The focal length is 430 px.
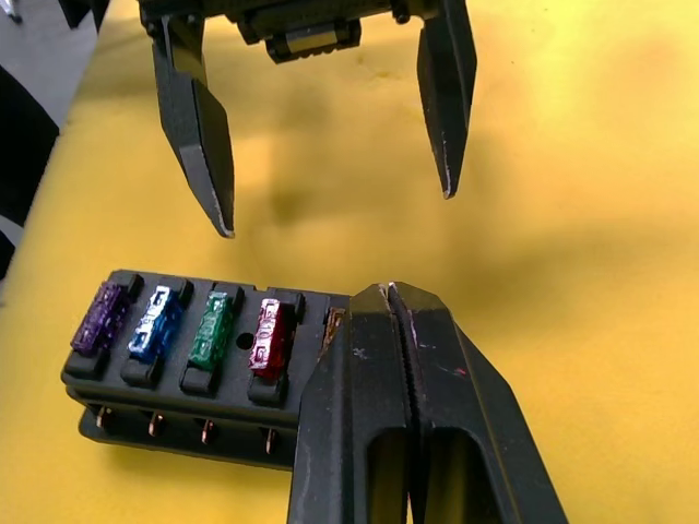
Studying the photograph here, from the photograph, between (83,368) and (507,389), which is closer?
(507,389)

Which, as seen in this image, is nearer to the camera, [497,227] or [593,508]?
[593,508]

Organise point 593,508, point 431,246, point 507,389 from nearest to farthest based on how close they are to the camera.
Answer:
point 507,389
point 593,508
point 431,246

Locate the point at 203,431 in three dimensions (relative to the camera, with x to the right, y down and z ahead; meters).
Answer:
(-0.041, 0.048, 0.119)

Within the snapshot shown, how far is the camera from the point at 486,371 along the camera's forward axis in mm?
68

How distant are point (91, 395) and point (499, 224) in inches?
5.60

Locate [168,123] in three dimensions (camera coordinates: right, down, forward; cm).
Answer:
(-5.7, -4.4, 13.3)

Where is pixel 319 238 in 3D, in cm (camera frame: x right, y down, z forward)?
(-1.1, -0.9, 16.3)

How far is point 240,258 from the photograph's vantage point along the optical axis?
16.2cm

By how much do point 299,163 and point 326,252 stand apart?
0.049 m

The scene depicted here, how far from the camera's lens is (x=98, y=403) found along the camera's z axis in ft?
0.381

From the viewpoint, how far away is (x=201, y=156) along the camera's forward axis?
0.133 metres

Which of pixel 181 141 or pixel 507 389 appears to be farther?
pixel 181 141

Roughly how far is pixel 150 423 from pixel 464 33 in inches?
6.05

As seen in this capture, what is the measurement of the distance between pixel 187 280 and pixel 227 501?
6.4 centimetres

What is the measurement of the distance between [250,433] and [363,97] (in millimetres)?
157

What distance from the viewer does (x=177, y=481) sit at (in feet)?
0.404

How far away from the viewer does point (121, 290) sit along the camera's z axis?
0.392 ft

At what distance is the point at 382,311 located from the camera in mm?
78

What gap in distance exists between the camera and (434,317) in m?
0.076

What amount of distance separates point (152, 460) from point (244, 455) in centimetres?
3.3

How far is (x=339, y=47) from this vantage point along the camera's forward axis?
163 millimetres

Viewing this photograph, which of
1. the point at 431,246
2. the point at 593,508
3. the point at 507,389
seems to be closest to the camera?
the point at 507,389
